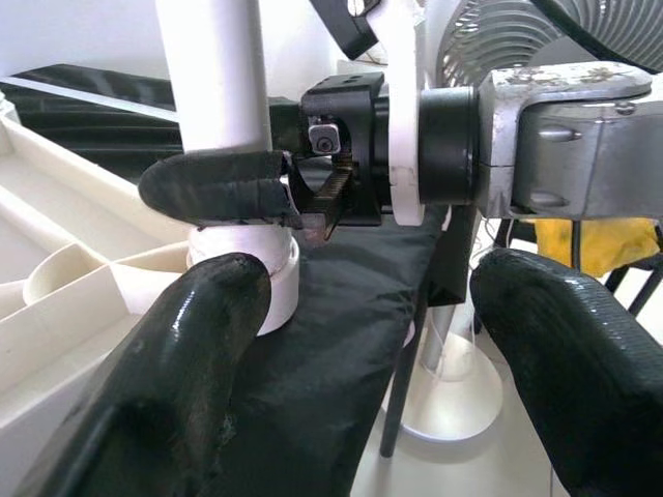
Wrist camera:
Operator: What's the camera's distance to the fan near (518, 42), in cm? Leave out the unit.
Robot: 38.9
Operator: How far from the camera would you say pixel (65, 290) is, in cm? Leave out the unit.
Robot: 19.0
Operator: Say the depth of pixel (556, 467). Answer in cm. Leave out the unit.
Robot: 6.9
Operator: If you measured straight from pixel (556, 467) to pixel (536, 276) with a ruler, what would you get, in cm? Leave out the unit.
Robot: 3.3
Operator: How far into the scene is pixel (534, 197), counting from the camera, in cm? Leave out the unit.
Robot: 13.5
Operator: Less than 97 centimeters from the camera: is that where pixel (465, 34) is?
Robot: yes
